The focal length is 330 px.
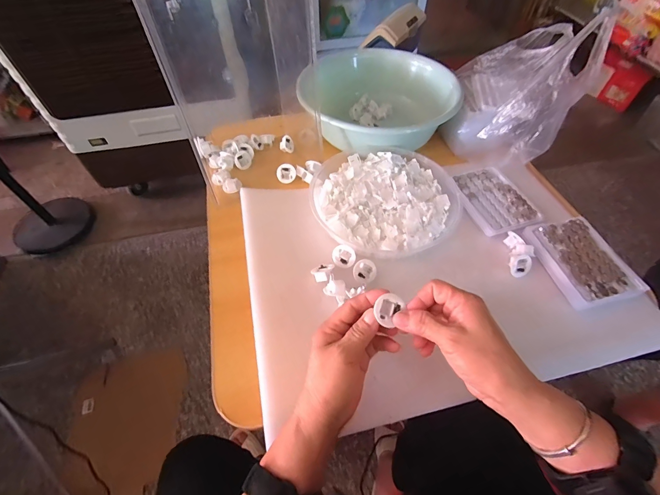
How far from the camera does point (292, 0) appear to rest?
1.437 ft

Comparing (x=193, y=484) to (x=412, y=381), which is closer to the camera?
(x=412, y=381)

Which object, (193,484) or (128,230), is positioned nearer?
(193,484)

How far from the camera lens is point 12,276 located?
133.5 centimetres

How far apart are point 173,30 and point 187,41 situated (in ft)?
0.072

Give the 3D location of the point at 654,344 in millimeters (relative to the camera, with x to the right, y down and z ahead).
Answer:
(407, 122, 408)

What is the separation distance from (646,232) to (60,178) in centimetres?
277.8

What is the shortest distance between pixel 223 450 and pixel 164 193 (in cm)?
131.6

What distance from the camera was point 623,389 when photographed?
1069 mm

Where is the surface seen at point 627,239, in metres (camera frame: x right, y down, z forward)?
(1.301, -0.034, 1.426)

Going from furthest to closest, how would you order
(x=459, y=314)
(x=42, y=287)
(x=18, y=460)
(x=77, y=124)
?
(x=42, y=287) > (x=77, y=124) > (x=18, y=460) > (x=459, y=314)

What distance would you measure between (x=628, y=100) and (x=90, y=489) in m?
3.082

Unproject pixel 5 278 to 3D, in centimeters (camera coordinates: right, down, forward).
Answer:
(-133.1, 12.7, 133.5)

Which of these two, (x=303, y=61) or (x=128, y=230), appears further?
(x=128, y=230)

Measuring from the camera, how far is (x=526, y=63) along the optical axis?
1.860 feet

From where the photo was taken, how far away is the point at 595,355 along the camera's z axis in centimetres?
39.5

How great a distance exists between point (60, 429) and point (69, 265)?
64.8cm

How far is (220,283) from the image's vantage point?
454 mm

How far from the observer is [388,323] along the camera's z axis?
1.056 feet

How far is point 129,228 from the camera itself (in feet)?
4.753

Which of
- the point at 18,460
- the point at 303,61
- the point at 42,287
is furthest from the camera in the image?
the point at 42,287

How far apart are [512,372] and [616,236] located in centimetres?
160.9

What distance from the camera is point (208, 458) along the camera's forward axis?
21.32 inches
